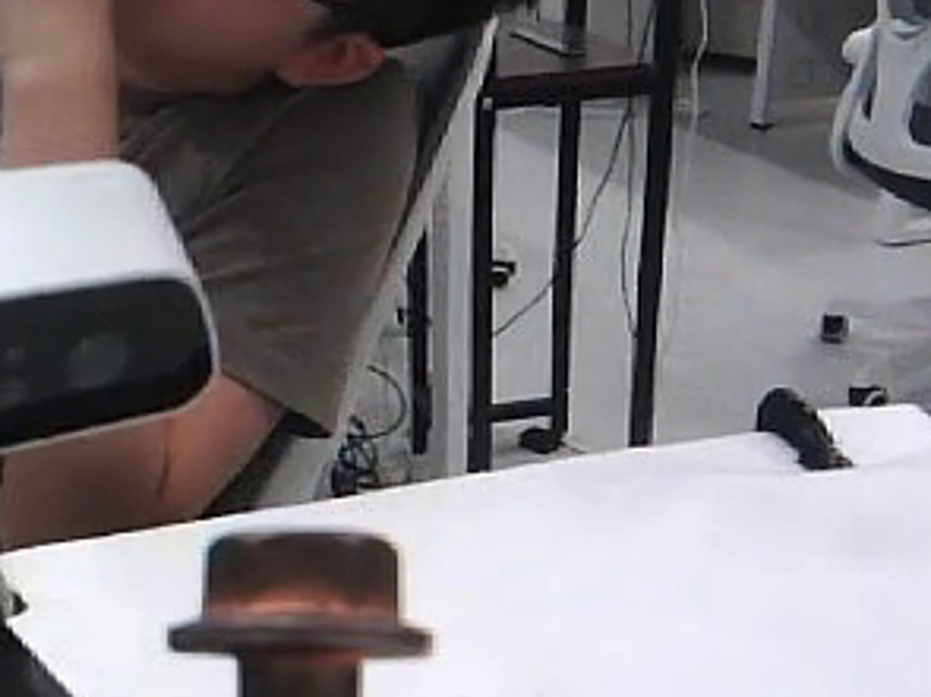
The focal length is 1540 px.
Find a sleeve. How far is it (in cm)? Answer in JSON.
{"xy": [291, 234], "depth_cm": 79.2}
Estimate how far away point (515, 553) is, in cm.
68.4
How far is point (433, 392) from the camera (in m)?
2.180
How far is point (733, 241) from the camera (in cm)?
363.8
